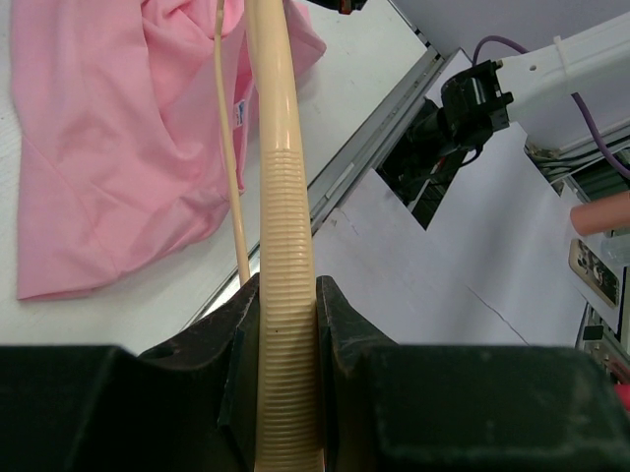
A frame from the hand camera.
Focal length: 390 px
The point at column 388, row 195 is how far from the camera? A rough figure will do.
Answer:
About 0.53 meters from the camera.
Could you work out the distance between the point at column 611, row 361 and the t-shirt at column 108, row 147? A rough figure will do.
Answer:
Around 0.85 meters.
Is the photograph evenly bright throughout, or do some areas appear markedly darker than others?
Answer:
Some areas are markedly darker, particularly along the bottom of the photograph.
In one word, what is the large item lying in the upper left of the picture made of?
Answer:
Fabric
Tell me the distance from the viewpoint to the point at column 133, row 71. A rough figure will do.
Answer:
Estimated at 0.39 meters.
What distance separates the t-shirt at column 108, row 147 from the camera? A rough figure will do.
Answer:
0.36 meters from the camera.
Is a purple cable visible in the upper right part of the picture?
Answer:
Yes, a purple cable is visible.
